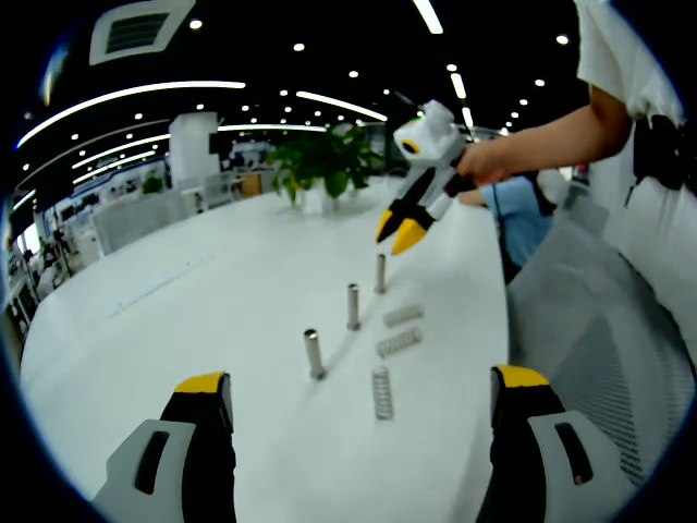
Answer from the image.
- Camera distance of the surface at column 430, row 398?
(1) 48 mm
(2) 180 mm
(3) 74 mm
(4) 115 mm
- 2
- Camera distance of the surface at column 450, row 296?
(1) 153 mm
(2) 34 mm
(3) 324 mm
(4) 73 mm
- 3
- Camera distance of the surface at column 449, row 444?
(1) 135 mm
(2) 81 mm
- 1
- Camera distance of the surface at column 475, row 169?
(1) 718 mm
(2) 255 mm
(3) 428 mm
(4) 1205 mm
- 2
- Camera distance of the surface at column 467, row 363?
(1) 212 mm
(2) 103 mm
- 1
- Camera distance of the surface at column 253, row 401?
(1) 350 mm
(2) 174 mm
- 2
